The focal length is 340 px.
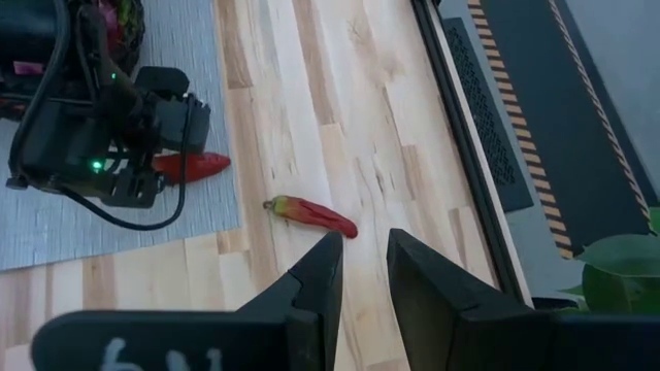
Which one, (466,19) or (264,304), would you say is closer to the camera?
(264,304)

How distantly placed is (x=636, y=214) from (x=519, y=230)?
59.6 centimetres

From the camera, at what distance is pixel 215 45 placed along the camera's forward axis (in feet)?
1.838

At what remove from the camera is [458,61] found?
95.3cm

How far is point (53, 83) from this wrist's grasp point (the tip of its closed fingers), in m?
0.281

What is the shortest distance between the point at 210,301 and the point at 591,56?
217.6 cm

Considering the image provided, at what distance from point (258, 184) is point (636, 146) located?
6.392ft

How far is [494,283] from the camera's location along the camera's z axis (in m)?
0.505

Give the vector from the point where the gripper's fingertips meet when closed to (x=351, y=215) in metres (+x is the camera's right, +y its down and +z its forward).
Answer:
(0.016, 0.025, 0.400)

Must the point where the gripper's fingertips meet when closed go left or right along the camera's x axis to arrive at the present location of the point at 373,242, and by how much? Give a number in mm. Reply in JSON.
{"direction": "right", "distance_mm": 50}

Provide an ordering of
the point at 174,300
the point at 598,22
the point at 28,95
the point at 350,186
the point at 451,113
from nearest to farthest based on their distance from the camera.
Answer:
the point at 28,95 → the point at 174,300 → the point at 350,186 → the point at 451,113 → the point at 598,22

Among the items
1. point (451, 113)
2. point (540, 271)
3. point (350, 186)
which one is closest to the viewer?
point (350, 186)

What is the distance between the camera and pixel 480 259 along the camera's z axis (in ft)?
1.683

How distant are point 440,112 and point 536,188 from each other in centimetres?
115.1

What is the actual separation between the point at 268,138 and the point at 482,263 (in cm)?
38.4

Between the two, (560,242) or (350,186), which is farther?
(560,242)

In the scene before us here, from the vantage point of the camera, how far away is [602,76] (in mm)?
1710

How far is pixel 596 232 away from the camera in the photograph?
4.741ft

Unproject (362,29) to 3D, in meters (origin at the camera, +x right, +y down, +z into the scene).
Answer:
(0.053, -0.290, 0.607)

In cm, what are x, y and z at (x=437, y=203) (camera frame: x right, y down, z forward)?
(16.7, 2.6, 53.2)

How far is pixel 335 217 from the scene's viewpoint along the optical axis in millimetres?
488

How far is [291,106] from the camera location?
1.794ft

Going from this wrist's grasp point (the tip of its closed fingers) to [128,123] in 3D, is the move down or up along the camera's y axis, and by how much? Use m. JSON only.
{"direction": "up", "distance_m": 0.081}

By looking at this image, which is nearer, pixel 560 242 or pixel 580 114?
pixel 560 242

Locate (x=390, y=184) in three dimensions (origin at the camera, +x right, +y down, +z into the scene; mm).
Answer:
(90, -4, 531)

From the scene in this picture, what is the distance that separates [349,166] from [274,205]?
0.134 metres

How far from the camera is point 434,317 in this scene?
0.227ft
